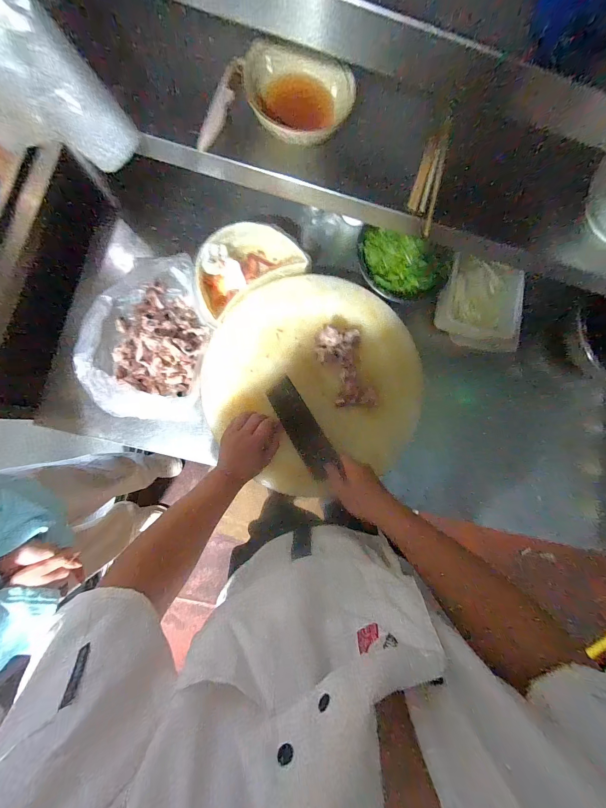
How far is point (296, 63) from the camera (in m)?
0.418
